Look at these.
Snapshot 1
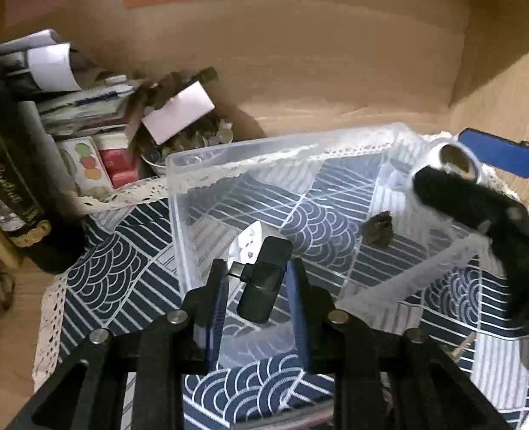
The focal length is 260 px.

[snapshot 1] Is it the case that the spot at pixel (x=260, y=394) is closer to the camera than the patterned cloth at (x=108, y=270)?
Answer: yes
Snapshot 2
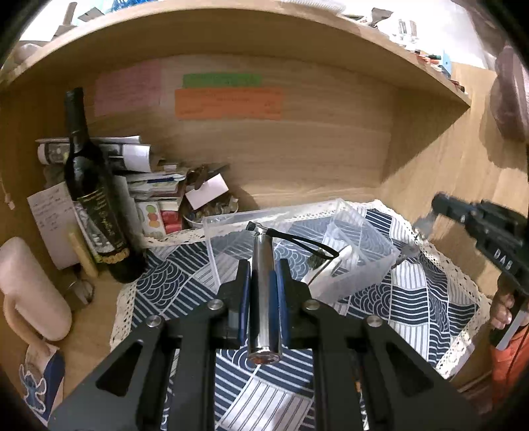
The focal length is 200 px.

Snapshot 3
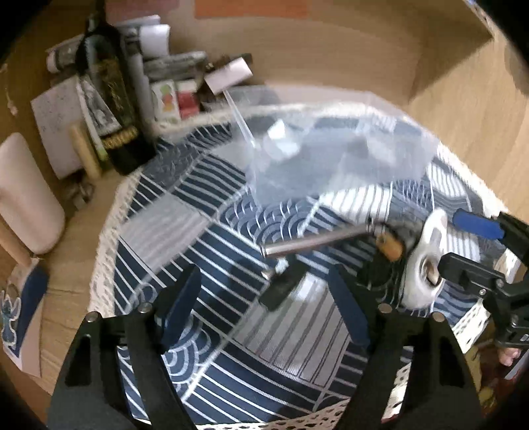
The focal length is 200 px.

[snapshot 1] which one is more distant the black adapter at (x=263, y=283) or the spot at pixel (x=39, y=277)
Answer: the spot at pixel (x=39, y=277)
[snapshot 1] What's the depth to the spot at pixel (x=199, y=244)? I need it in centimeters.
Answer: ~23.1 centimetres
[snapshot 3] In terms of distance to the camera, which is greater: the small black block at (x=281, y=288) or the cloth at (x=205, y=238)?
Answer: the cloth
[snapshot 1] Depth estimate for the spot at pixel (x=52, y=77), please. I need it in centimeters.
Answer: ~14.0 centimetres
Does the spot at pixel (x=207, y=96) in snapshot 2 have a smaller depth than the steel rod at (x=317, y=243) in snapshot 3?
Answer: no
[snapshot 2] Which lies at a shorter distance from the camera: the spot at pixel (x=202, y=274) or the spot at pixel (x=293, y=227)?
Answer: the spot at pixel (x=202, y=274)
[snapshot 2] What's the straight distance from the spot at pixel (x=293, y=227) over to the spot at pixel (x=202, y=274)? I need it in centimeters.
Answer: ~20.3 centimetres
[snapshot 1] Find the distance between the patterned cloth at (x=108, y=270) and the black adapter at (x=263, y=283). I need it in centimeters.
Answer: ~15.9 centimetres
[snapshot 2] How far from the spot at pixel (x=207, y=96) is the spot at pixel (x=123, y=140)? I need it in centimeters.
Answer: ~17.6 centimetres
